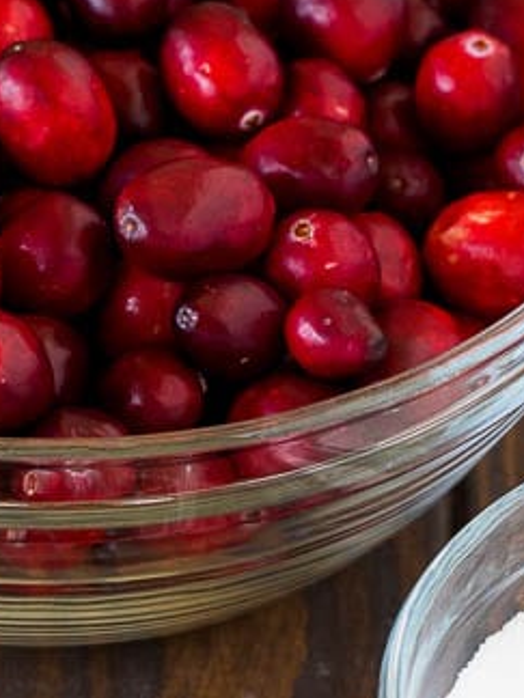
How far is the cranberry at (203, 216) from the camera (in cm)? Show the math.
Opposite edges: (111, 216), (275, 216)
Real span ≈ 2.3 cm
Apparent span = 275 − 111 = 164 px
Focal length ≈ 5590 px
Distance from the camera = focal length × real span ÷ apparent span = 5590 × 2.3 ÷ 164 = 78.4 cm
